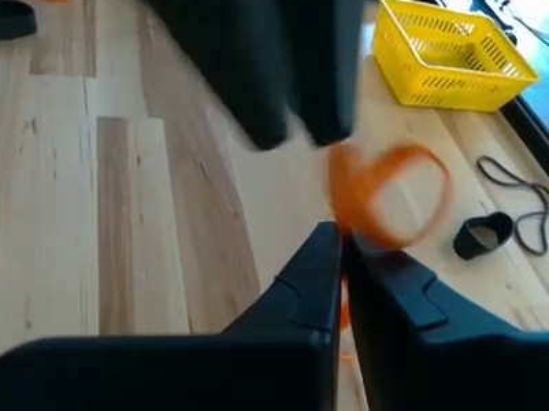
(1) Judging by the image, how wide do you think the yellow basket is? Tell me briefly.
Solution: Just about 16.8cm.
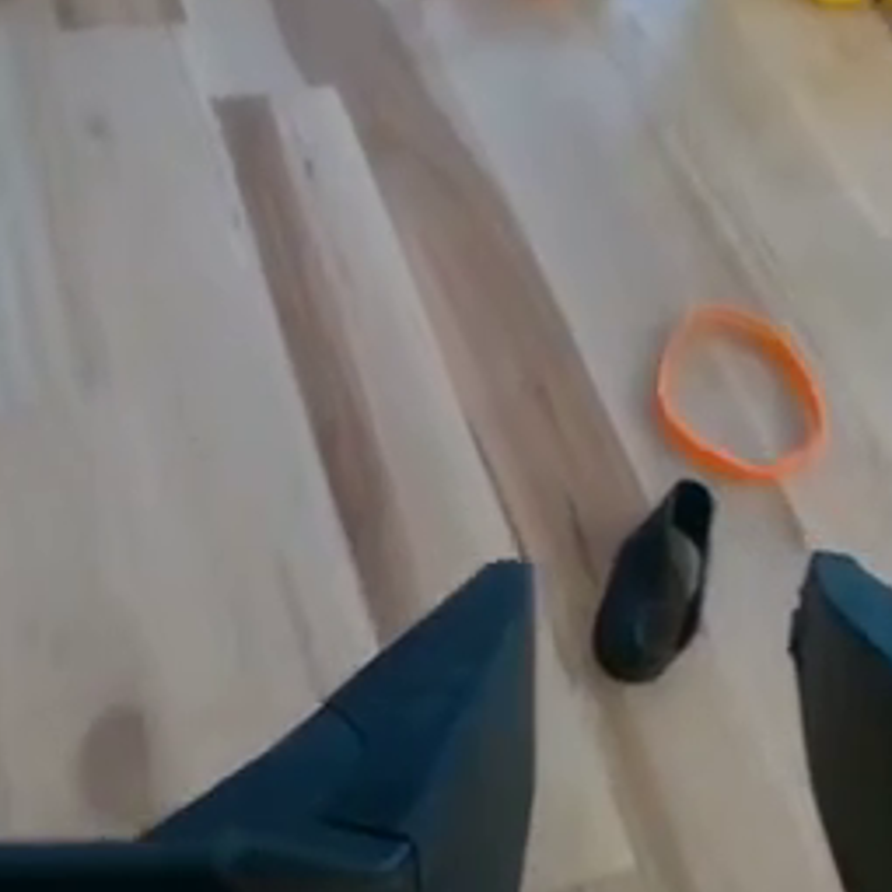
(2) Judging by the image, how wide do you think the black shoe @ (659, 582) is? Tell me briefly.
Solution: Just about 2.5cm.
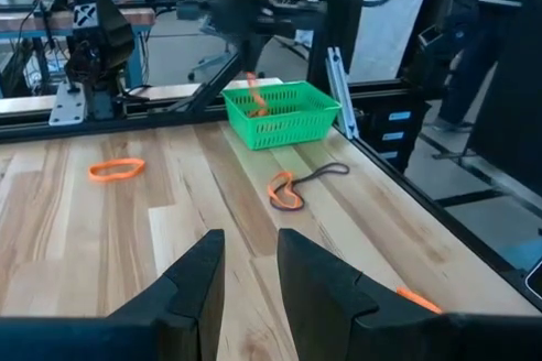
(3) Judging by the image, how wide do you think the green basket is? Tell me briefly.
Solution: Just about 16.1cm.
